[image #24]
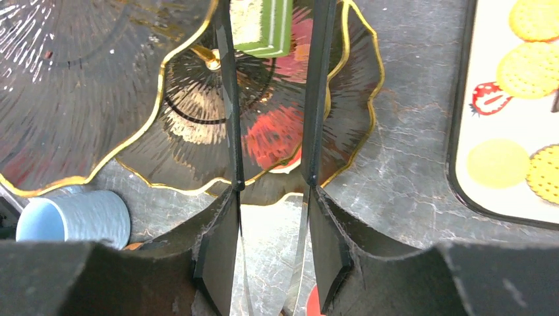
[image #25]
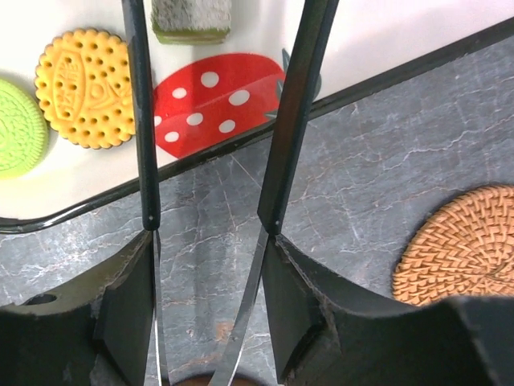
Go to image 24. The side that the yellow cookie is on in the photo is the right.
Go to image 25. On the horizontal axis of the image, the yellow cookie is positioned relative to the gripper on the left.
